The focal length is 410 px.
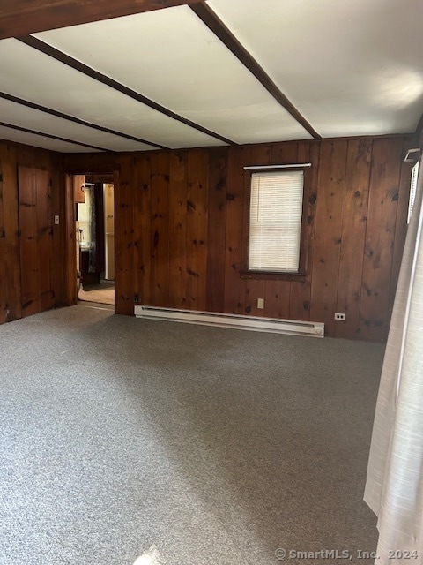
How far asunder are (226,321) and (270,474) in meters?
2.88

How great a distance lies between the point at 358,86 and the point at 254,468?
241 cm

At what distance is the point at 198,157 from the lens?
16.2ft

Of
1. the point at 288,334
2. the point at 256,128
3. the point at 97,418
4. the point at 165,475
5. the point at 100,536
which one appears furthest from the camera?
the point at 288,334

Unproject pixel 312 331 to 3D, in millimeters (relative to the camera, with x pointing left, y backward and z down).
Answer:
(-1136, -4578, 550)

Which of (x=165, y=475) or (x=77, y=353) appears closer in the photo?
(x=165, y=475)

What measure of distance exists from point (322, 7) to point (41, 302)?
4.97 m

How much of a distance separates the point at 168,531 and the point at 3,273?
4094mm

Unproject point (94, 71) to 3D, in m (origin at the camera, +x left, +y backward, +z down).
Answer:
(0.70, -2.43, -1.25)

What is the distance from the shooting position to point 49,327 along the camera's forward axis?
483 centimetres

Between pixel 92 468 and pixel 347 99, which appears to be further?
pixel 347 99

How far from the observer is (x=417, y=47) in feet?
6.74

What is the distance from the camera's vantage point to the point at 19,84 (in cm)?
270

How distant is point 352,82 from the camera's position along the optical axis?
2570 millimetres

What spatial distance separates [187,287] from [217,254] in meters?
0.58

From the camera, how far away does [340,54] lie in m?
2.13

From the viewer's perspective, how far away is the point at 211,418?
2668 mm

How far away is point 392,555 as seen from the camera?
4.04 ft

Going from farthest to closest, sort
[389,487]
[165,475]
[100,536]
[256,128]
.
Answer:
[256,128] > [165,475] > [100,536] > [389,487]

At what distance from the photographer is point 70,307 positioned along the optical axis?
588cm

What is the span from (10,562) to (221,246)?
3.84 metres

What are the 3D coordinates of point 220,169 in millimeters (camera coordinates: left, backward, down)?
(-110, -4852, -1351)

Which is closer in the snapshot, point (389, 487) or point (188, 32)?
point (389, 487)
